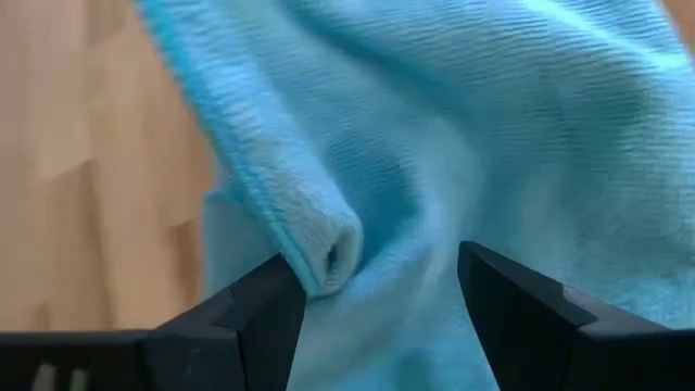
Hand cam up/down from the tool axis for the towel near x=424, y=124 - Up
the towel left-right relation to gripper - Right
